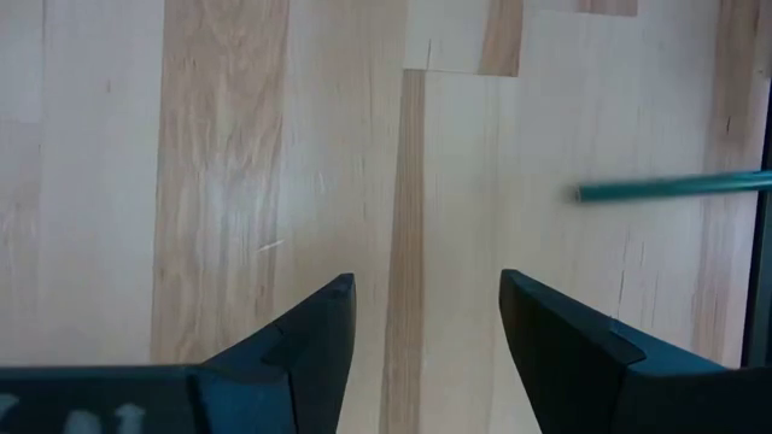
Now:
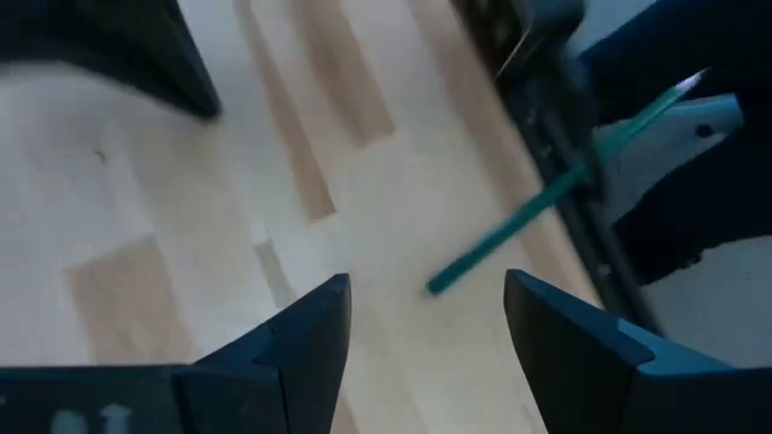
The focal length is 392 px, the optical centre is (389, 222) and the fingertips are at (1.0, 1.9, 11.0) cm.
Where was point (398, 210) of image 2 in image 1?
[587, 109]
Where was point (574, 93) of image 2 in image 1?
out of view
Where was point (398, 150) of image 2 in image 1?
[625, 38]
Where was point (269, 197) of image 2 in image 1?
[448, 20]
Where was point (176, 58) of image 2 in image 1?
out of view
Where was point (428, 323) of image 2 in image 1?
[555, 230]
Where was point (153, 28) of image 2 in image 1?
out of view
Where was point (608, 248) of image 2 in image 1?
out of view
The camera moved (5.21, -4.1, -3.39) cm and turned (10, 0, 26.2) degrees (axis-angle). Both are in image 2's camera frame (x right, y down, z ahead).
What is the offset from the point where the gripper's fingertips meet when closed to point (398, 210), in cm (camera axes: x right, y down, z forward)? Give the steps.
In image 1: (587, 109)
Lens distortion: small
Corrected for the turn = (587, 109) rotated by (-10, 0, -26.2) degrees = (525, 107)
Parallax in x = 525 - 398 = 127 px
Pixels from centre = 525 - 389 = 136 px
Depth = (focal length * move right - pixels from centre * move ahead) / parallax = (392 * 5.21 - 136 * (-3.39)) / 127 = (2042.32 - (-461.04)) / 127 = 2503.36 / 127 = 19.7 cm
Right of the camera = (x - centre x) * depth / focal length = (398 - 389) * 19.7 / 392 = 0.5 cm
Down from the camera = (y - centre y) * depth / focal length = (210 - 222) * 19.7 / 392 = -0.6 cm
Offset = (right, down, depth) - fingertips = (0.5, -0.6, 19.7) - (1.0, 1.9, 11.0) = (-0.5, -2.5, 8.7) cm
Between the fingers? no
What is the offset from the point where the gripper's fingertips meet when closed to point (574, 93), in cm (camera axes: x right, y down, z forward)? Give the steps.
In image 1: out of view, so can't triangulate
Depth by eye ≈ 17.0 cm
Right of the camera = (x - centre x) * depth / focal length = (574 - 389) * 17.0 / 392 = 8.0 cm
Down from the camera = (y - centre y) * depth / focal length = (93 - 222) * 17.0 / 392 = -5.6 cm
Offset = (right, down, depth) - fingertips = (8.0, -5.6, 17.0) - (1.0, 1.9, 11.0) = (7.0, -7.5, 6.0) cm
Between the fingers? no
